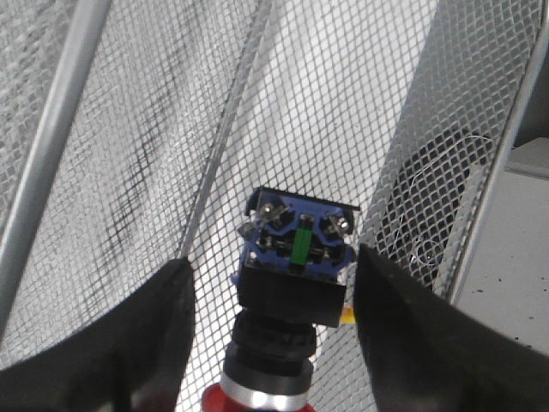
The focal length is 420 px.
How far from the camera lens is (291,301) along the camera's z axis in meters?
0.13

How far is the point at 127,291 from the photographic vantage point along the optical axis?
9.80 inches

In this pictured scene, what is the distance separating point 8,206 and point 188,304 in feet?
0.16

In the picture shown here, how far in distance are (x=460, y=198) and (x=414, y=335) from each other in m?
0.11

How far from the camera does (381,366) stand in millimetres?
100

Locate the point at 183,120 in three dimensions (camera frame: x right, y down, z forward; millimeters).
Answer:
(-55, -39, 250)

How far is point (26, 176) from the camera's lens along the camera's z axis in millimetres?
95

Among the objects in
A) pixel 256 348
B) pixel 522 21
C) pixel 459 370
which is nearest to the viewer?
pixel 459 370

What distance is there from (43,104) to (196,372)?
0.21 metres

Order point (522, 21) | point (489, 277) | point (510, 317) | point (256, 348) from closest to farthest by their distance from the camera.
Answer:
point (256, 348) → point (522, 21) → point (510, 317) → point (489, 277)

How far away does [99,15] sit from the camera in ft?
0.31

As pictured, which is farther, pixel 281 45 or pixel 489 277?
pixel 489 277

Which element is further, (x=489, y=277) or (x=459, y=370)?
(x=489, y=277)

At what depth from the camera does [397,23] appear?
0.25m

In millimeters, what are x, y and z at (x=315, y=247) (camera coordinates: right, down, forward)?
(13, 19, 134)

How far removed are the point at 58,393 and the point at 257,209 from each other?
3.36 inches

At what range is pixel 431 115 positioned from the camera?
22.1cm

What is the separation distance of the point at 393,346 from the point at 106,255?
0.20m

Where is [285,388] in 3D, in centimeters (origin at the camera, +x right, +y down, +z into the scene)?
(0.3, 6.2, 13.0)

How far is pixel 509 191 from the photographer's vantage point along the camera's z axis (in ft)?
2.46

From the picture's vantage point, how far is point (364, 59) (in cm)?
25.3

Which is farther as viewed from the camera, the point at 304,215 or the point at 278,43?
the point at 278,43

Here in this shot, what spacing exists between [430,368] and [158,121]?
207 mm
